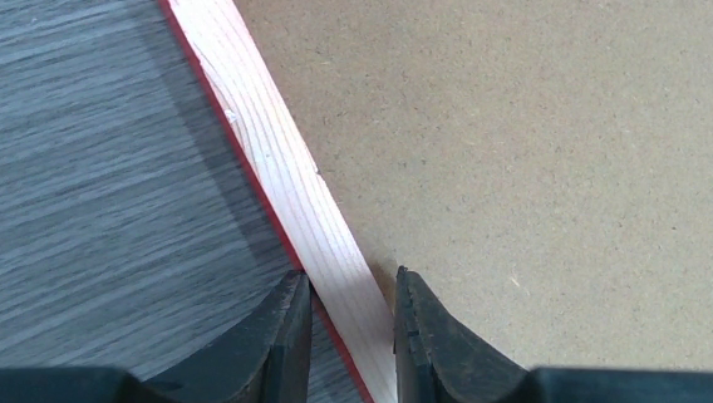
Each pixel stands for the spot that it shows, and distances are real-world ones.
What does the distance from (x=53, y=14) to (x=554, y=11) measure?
147 millimetres

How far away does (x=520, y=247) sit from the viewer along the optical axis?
0.544 ft

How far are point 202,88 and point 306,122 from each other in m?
0.03

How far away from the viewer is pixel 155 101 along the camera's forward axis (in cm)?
14.8

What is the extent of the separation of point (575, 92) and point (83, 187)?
14.9cm

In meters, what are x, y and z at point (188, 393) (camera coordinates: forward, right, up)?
(0.070, -0.022, -0.025)

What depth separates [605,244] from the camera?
0.568 ft

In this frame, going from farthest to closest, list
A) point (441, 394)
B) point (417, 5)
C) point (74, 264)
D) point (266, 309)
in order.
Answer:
point (417, 5) → point (74, 264) → point (266, 309) → point (441, 394)

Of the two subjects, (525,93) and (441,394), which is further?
(525,93)

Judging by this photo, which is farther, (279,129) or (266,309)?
(279,129)

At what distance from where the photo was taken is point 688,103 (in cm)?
18.6

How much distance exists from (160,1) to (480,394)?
133mm

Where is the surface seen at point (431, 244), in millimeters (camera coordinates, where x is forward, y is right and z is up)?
(159, 22, -13)

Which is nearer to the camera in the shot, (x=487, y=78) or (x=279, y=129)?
(x=279, y=129)

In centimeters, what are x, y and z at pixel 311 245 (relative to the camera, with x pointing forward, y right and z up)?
(14.6, -1.2, -1.2)

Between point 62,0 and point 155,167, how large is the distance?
0.162 feet

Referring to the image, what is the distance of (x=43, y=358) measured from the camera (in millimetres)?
136

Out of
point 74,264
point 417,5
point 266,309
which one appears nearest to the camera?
point 266,309

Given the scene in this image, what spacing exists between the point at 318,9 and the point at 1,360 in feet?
0.41

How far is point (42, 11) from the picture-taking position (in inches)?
5.58

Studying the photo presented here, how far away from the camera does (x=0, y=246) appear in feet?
0.44

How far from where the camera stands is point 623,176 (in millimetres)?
177

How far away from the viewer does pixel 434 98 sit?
0.534 feet
